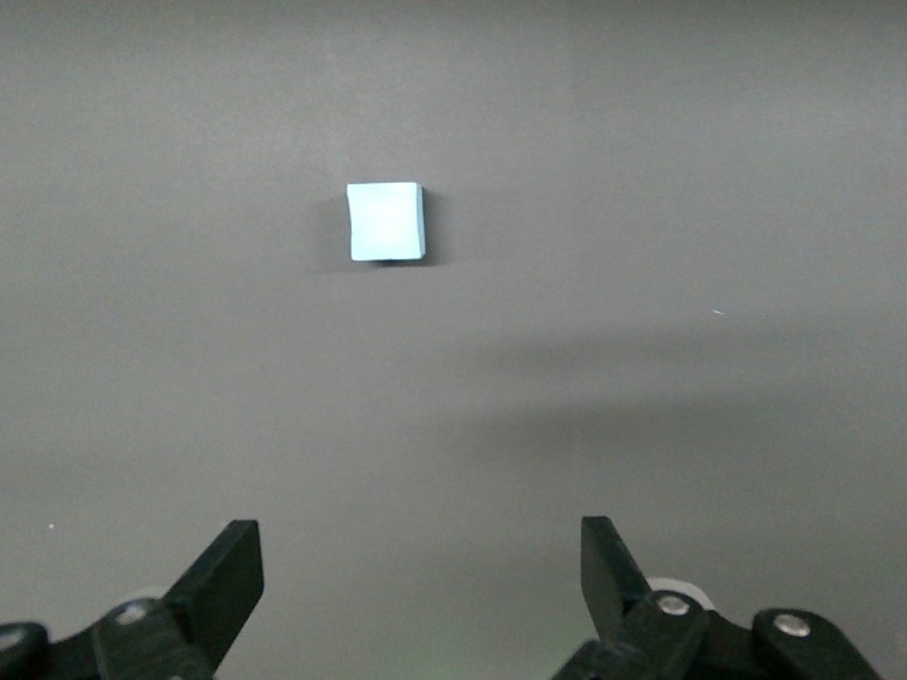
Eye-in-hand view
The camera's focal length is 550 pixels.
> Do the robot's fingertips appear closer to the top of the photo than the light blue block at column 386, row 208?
no
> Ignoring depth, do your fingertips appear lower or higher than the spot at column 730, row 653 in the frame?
higher
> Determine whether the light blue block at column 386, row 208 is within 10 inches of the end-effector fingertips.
no
